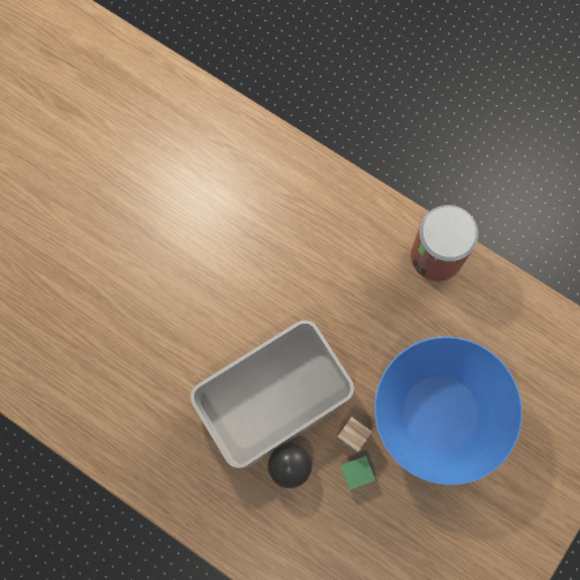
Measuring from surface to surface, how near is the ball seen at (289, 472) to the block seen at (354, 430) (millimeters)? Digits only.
42

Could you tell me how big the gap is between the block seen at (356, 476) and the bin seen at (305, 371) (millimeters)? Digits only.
63

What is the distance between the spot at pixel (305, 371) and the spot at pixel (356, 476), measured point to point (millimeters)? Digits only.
155

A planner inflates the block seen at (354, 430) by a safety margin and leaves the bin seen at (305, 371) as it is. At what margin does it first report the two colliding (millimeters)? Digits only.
19

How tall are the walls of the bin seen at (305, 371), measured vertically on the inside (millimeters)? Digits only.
52

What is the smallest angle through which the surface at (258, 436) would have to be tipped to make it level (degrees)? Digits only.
0

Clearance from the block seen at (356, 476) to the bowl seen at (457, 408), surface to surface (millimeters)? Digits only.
44

